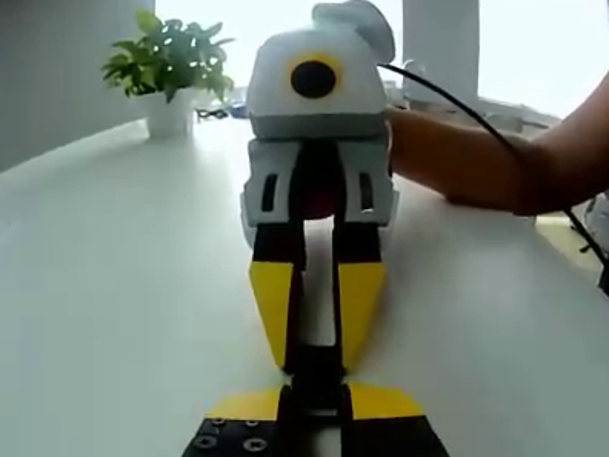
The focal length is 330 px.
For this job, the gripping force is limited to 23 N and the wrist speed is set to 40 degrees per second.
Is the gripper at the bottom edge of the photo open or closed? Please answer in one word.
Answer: Closed
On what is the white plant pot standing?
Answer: On the white table.
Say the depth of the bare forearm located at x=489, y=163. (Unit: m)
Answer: 0.289 meters
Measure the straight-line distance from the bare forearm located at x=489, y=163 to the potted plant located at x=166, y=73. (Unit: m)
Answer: 0.708 meters
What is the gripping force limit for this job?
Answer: The gripping force limit for this job is 23 N.
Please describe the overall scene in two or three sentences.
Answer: A white and grey device with black and yellow jaws is positioned above a pale tabletop, facing the camera's own black and yellow gripper. A person's bare arm extends from the right behind the device, and a dark cable runs across that side. A leafy plant in a white pot is visible in the background, near bright windows.
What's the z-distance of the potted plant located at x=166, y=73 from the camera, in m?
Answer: 0.666 meters
